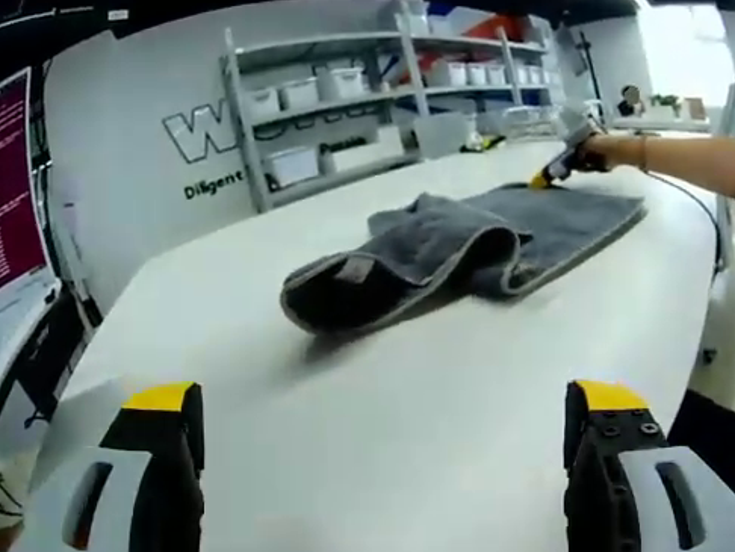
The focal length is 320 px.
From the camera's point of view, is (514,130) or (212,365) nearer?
(212,365)

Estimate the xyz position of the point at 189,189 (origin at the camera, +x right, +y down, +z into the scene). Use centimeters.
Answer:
(-150.6, -69.0, 233.4)

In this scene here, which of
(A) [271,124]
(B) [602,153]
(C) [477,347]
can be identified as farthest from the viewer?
(A) [271,124]

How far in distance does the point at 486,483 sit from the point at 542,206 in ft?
1.436

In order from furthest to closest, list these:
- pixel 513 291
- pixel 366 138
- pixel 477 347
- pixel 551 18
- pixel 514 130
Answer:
pixel 551 18
pixel 366 138
pixel 514 130
pixel 513 291
pixel 477 347

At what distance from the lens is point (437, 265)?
1.032 ft

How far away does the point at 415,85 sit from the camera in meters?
2.404

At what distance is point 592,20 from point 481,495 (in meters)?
6.893

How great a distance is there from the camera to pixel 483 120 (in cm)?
314.8

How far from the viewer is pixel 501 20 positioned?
134.22 inches

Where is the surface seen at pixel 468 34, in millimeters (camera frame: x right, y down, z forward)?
(1327, -3212, 3233)

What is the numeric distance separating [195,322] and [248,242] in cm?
37.7

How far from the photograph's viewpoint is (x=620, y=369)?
0.154m

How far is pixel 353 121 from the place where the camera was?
114.74 inches

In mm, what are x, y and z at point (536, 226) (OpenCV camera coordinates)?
(224, -63, 380)

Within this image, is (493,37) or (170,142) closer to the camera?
(170,142)

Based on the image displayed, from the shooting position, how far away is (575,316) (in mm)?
216

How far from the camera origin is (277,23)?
2.306 meters

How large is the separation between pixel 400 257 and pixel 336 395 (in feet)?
0.596

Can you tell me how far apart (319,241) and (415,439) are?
45.7 centimetres

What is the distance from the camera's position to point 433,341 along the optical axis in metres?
0.248

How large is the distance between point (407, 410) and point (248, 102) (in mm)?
2438

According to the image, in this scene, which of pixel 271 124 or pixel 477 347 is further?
pixel 271 124
